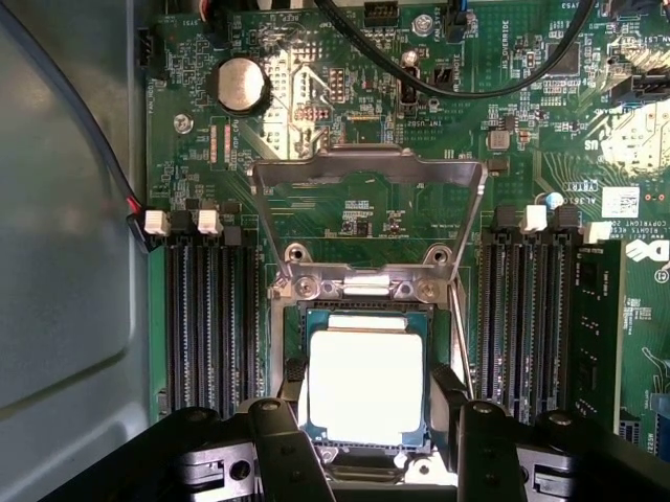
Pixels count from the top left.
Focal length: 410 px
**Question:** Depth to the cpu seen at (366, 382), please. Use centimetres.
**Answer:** 15.7 centimeters

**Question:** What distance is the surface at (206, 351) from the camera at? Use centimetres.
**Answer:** 16.8 centimeters

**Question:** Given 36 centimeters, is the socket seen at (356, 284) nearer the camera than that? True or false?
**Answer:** true

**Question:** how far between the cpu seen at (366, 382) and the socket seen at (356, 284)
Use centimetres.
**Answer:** 3.7 centimeters

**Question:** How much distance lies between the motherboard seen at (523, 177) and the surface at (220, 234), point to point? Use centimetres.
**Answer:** 11.7 centimeters

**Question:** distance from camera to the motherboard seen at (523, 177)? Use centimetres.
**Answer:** 15.6 centimeters

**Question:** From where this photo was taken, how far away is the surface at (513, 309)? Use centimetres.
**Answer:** 15.7 centimeters

